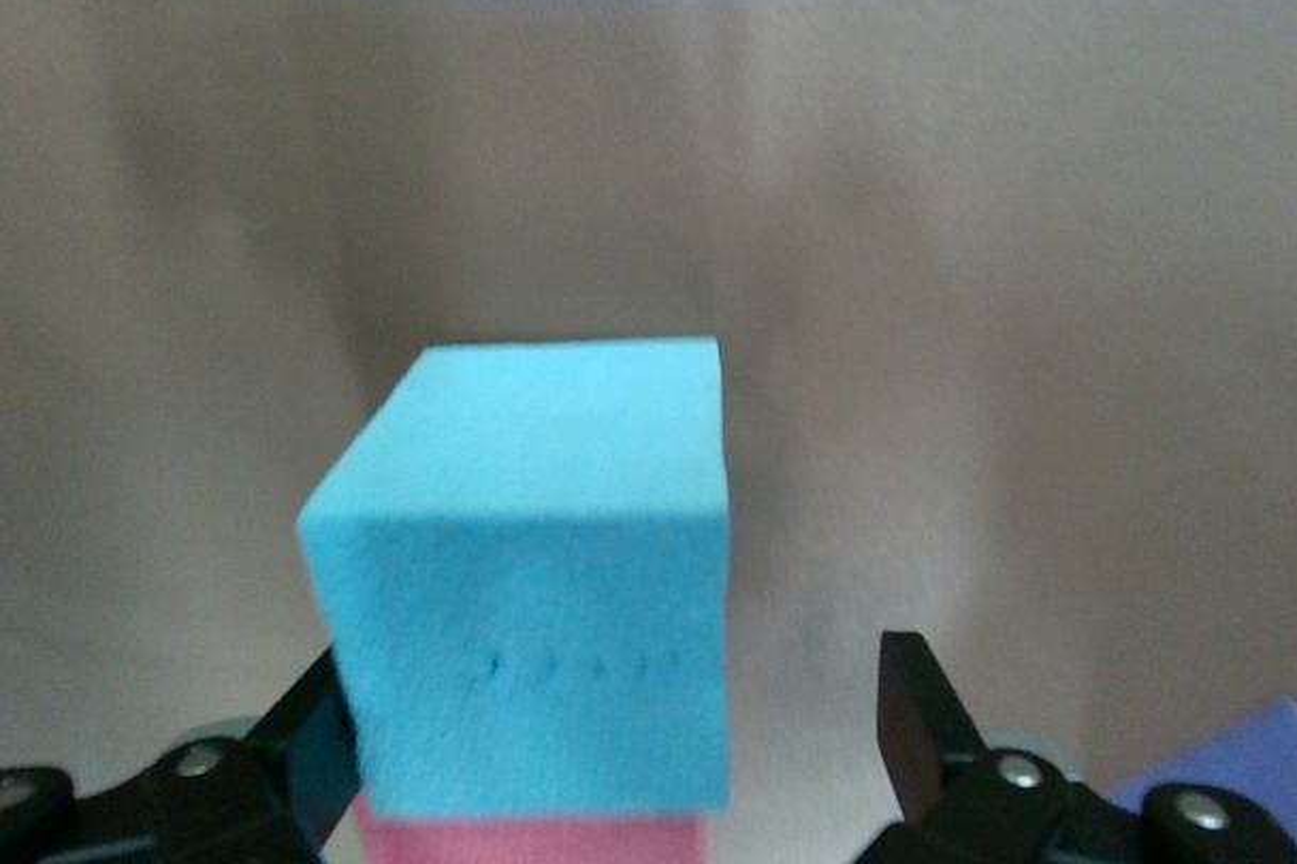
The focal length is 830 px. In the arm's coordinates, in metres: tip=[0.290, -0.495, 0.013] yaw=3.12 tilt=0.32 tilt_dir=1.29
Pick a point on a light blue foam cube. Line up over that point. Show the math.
Light blue foam cube: at (536, 564)
Spot straight below the gripper: (637, 673)
Gap right in the image ≈ -0.005 m
Gap up in the image ≈ 0.055 m
Image right, in the arm's axes = (cos(yaw), sin(yaw)) = (cos(3.12), sin(3.12)) = (-1.000, 0.022)
Image up, in the arm's axes = (-sin(yaw), cos(yaw)) = (-0.022, -1.000)
Move = gap right × image right + gap up × image up = -0.005 × (-1.000, 0.022) + 0.055 × (-0.022, -1.000) = (0.004, -0.055) m
Goal = tip + move = (0.290, -0.495) + (0.004, -0.055) = (0.294, -0.550) m
Length of the move = √(0.004² + (-0.055)²) = 0.055 m
Lined up already (within 0.02 m)? 0.055 ≥ 0.02, so no
